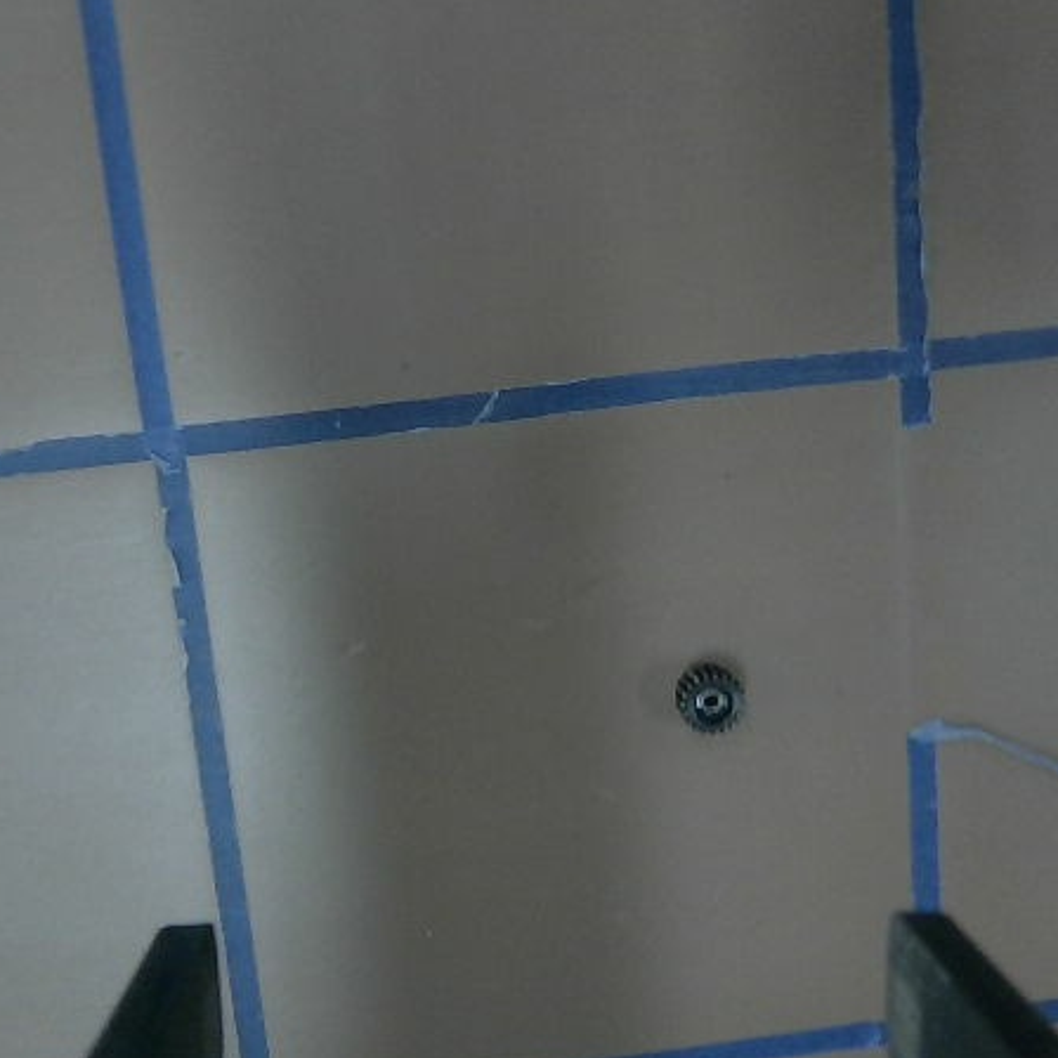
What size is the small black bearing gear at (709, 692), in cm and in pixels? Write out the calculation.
Real span ≈ 2.3 cm
Opposite edges: (709, 664), (709, 733)
Span in pixels = 733 − 664 = 69 px
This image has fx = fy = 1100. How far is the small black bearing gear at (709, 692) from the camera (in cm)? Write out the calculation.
Depth = focal length × real span / span in pixels = 1100 × 2.3 / 69 = 36.7 cm
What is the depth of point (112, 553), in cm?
35.5
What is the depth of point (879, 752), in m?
0.38
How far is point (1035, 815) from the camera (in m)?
0.38
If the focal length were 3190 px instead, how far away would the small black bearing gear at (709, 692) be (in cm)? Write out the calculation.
Depth = focal length × real span / span in pixels = 3190 × 2.3 / 69 = 106.3 cm
